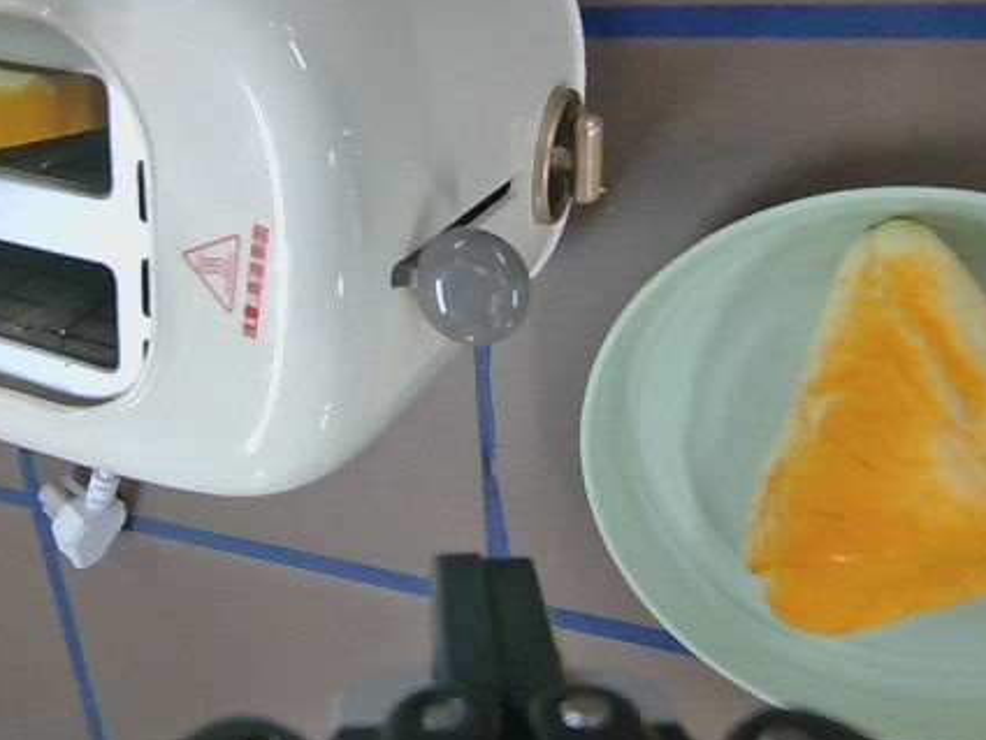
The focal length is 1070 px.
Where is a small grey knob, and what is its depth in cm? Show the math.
Pixel: (474, 286)
Opposite edges: (429, 242), (515, 328)
Size in pixels = sqrt((515 - 429)**2 + (328 - 242)**2) = 122 px
True size ~ 2.4 cm
Distance = focal length * true size / size in pixels = 1070 * 2.4 / 122 = 21.0 cm
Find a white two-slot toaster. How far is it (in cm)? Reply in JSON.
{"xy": [335, 59], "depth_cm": 19.8}
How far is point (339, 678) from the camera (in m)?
0.495
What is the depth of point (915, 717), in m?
0.356
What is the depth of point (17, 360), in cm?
25.3
